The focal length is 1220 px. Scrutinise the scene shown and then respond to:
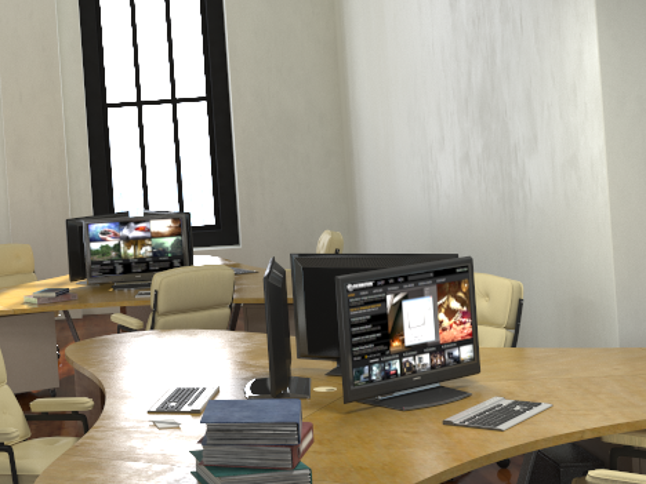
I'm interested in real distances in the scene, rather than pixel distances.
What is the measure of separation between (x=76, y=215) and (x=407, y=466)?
9.48 meters

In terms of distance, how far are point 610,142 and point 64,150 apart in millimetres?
7341

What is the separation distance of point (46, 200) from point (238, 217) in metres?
2.14

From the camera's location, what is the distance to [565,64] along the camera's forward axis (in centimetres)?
741

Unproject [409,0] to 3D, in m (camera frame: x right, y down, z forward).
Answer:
(0.69, -2.00, 10.56)

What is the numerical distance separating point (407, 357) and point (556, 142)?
270 centimetres

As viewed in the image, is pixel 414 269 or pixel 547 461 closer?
pixel 414 269

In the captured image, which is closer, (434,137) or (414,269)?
(414,269)

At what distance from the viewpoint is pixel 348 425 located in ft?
16.3

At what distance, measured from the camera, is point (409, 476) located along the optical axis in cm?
425

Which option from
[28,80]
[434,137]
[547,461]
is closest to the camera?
[547,461]

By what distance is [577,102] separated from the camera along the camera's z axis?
23.9ft

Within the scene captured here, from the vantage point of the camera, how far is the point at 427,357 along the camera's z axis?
214 inches

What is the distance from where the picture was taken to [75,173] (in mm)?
13304

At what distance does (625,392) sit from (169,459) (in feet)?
6.58

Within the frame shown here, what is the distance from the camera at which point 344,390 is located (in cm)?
512

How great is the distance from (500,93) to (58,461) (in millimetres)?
4921

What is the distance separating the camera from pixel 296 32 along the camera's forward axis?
13.6m

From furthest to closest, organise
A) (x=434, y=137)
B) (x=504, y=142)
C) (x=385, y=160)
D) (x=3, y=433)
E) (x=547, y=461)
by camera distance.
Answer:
(x=385, y=160)
(x=434, y=137)
(x=504, y=142)
(x=547, y=461)
(x=3, y=433)

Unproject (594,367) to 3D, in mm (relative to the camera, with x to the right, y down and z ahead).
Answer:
(1152, 545, 6019)

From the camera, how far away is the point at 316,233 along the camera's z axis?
13811 millimetres

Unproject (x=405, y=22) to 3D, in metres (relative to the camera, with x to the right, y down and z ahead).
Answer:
(0.67, -1.85, 10.75)

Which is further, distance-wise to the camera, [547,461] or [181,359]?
[181,359]
